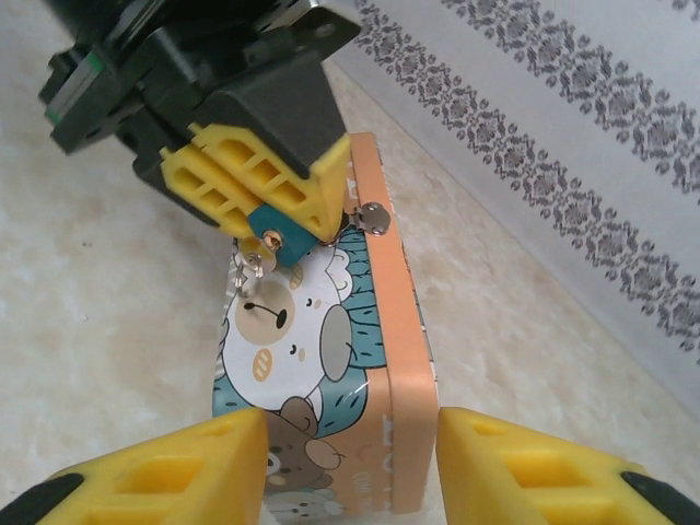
The padlock is how far from the camera? Reply in plain English.
=> Along the camera's viewing axis, the padlock is 155 millimeters out.
Which is farther from the spot the photo was taken from, the spot at pixel (x=678, y=232) or the spot at pixel (x=543, y=429)? Reply in plain English.
=> As for the spot at pixel (x=678, y=232) and the spot at pixel (x=543, y=429), the farther away is the spot at pixel (x=678, y=232).
Point to the orange cartoon box.
=> (x=383, y=361)
